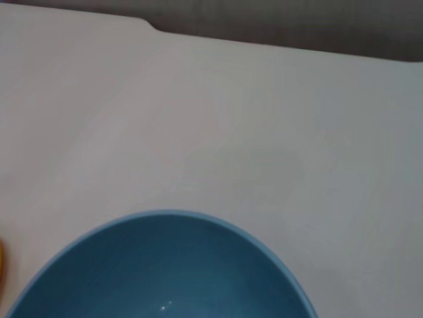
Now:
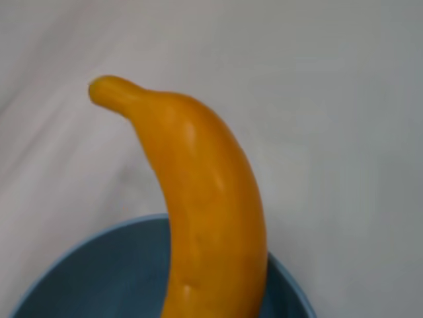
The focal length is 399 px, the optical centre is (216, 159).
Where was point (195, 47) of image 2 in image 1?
[129, 136]
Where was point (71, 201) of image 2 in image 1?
out of view
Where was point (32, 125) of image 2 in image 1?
out of view
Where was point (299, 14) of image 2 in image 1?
[221, 120]
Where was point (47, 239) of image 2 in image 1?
out of view
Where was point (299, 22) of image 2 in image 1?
[221, 127]
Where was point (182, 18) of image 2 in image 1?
[120, 109]
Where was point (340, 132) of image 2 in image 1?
[245, 228]
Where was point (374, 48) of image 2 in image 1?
[278, 158]
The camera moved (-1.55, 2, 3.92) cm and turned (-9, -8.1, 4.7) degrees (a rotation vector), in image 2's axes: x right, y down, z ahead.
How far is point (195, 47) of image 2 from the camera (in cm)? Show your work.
Same point in image 1: (129, 136)
Lens distortion: small
With the camera's turn undone = (129, 136) rotated by (9, 8.1, -4.7) degrees = (181, 78)
Parallax in y = 78 − 47 = 31 px
Pixels from centre = 78 − 159 = -81 px
Depth = (focal length × move down − pixels from centre × move ahead) / parallax = (399 × 2 − (-81) × 3.92) / 31 = (798 − (-317.52)) / 31 = 1115.52 / 31 = 36.0 cm
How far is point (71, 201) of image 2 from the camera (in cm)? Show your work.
Same point in image 1: out of view, so can't triangulate
Depth ≈ 31.7 cm
